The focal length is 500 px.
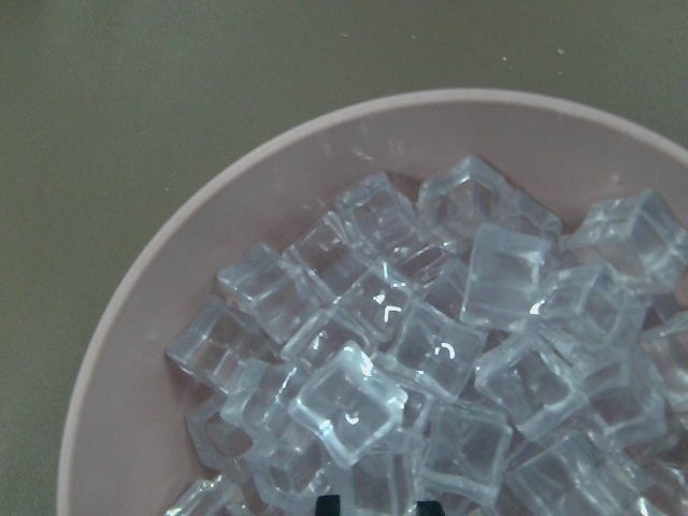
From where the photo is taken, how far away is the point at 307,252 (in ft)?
0.54

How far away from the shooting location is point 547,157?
0.14 metres

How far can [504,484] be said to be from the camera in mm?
150

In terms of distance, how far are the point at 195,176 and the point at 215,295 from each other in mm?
95

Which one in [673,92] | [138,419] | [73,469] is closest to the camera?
[73,469]

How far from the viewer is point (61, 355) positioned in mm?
229

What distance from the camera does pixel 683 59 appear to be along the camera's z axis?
22.6cm

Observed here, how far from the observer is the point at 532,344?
0.487 feet

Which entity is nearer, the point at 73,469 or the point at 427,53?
the point at 73,469

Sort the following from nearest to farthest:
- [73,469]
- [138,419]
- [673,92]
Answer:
1. [73,469]
2. [138,419]
3. [673,92]

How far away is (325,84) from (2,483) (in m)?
0.23

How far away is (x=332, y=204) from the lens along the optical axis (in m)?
0.16

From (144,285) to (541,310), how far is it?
0.11 metres

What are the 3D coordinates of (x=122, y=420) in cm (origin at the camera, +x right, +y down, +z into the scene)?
(-6.3, 4.5, 14.1)

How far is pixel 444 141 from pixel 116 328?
10.4 cm

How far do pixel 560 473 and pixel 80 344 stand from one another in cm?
20.3

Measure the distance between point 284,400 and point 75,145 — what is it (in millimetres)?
169

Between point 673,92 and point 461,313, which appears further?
point 673,92

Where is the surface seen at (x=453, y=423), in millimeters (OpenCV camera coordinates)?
(33, 49, 153)

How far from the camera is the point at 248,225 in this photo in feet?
0.49

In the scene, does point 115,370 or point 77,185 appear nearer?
point 115,370

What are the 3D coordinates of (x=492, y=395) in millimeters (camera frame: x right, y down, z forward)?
(45, 41, 151)

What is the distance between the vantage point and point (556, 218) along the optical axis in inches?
6.11
